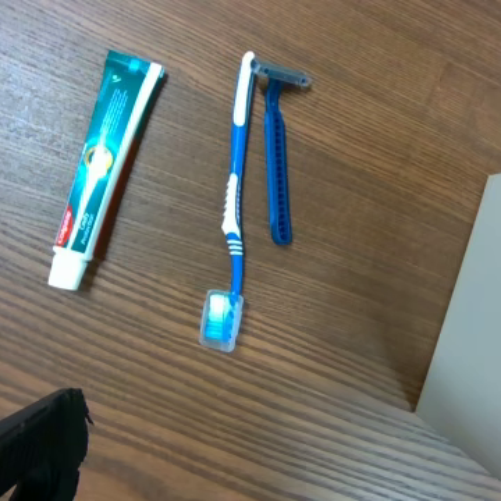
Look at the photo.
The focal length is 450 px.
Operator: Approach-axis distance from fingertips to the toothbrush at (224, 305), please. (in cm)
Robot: 17 centimeters.
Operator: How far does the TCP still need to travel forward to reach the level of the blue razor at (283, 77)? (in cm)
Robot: 24 centimeters.
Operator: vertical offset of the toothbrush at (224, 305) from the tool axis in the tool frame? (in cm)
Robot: Down 8 centimeters.
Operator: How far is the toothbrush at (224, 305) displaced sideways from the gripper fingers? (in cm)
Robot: Left 5 centimeters.
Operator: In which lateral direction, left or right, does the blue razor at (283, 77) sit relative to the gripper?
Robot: Left.
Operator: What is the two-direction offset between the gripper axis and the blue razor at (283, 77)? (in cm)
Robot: Left 1 centimeter, up 5 centimeters.
